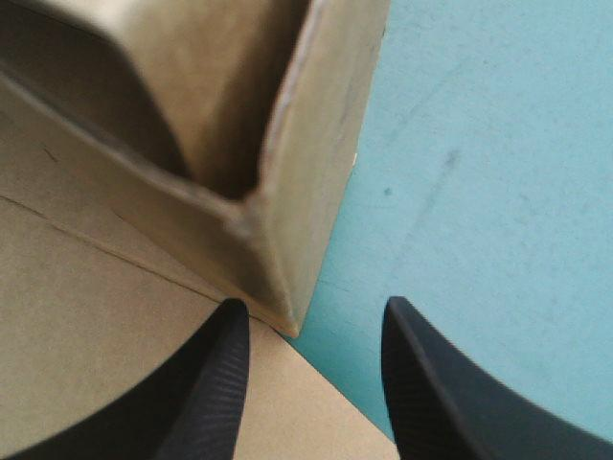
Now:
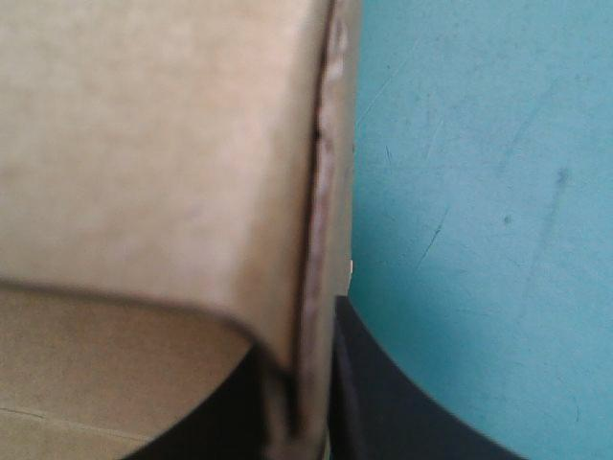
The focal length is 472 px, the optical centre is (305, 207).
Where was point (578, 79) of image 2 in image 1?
[486, 63]
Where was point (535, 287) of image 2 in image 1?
[403, 269]
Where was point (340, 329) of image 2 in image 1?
on the gripper
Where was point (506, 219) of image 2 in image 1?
[386, 191]
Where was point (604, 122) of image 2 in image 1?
[503, 111]
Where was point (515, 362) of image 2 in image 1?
[366, 348]
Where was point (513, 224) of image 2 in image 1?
[393, 198]
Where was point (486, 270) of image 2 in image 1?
[355, 242]
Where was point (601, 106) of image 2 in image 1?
[502, 95]
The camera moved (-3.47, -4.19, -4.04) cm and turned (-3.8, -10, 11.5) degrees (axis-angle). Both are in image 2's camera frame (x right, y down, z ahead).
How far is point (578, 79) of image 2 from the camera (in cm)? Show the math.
Same point in image 1: (486, 63)
Lens distortion: small
With the camera's turn undone = (486, 63) rotated by (3.8, 10, -11.5) degrees = (554, -32)
Shift in y = -32 - 79 = -111 px
Pixels from centre = -32 - 207 = -239 px
Depth = (focal length * move down - pixels from centre * move ahead) / shift = (472 * (-4.19) - (-239) * (-4.04)) / (-111) = (-1977.68 - 965.56) / (-111) = -2943.24 / (-111) = 26.5 cm
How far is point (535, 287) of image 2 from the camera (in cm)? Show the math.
Same point in image 1: (403, 269)
Lens distortion: small
With the camera's turn undone = (403, 269) rotated by (3.8, 10, -11.5) degrees = (500, 210)
Shift in y = 210 - 287 = -77 px
Pixels from centre = 210 - 207 = 3 px
Depth = (focal length * move down - pixels from centre * move ahead) / shift = (472 * (-4.19) - 3 * (-4.04)) / (-77) = (-1977.68 - (-12.12)) / (-77) = -1965.56 / (-77) = 25.5 cm
